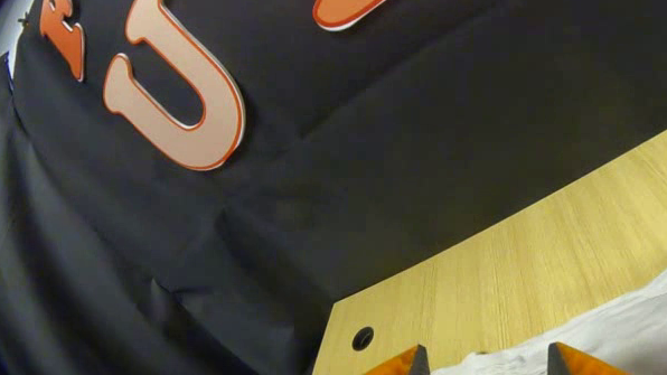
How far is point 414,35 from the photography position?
350mm

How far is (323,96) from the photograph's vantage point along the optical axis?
1.430 feet

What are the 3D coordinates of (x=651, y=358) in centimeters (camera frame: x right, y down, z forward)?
(19.2, 13.4, 13.7)

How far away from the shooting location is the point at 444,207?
516 mm

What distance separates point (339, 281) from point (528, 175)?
454 millimetres

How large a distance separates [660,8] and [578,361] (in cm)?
42.8

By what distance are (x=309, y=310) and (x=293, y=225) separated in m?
0.250

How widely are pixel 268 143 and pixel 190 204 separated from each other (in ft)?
0.921

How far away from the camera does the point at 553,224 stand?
412 millimetres

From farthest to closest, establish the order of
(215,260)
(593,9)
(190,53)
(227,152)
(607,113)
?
(215,260), (227,152), (190,53), (607,113), (593,9)

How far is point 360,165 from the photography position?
1.638 feet

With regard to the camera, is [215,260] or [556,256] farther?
[215,260]

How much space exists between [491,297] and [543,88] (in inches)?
12.22

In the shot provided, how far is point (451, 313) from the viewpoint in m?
0.451

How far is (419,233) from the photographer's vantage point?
0.570 metres

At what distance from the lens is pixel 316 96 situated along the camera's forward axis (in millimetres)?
438

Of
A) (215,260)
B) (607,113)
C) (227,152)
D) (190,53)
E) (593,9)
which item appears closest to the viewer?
(593,9)

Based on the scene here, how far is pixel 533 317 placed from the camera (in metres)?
0.332

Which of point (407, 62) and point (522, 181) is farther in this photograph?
point (522, 181)

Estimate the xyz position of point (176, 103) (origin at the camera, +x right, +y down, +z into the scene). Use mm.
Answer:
(-263, -143, 520)

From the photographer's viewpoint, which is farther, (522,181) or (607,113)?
(522,181)

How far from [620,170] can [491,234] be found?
22.7 centimetres

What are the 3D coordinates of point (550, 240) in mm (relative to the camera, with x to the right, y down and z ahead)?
(277, 80, 397)
